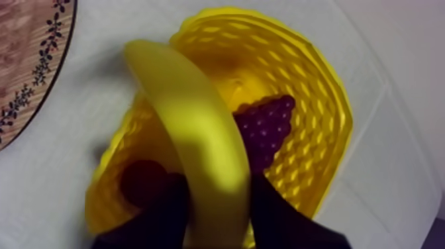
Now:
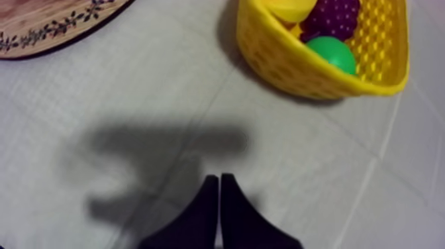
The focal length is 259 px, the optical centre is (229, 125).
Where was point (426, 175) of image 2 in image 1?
out of view
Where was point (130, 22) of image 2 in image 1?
[30, 144]
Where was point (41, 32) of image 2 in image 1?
out of view
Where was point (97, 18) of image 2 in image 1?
[0, 141]
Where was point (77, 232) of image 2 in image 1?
out of view
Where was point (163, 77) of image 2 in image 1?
[60, 203]
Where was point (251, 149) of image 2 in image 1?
out of view
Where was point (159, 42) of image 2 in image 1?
[55, 170]
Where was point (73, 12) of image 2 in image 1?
out of view
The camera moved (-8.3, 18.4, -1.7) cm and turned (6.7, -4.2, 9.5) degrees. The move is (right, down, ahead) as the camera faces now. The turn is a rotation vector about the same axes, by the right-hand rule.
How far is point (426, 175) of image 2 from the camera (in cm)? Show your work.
Match in image 1: out of view, so can't triangulate
Depth by eye ≈ 34.0 cm
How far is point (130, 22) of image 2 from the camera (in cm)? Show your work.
Match in image 1: (30, 144)
Lens distortion: too large to triangulate
Depth by eye ≈ 23.6 cm
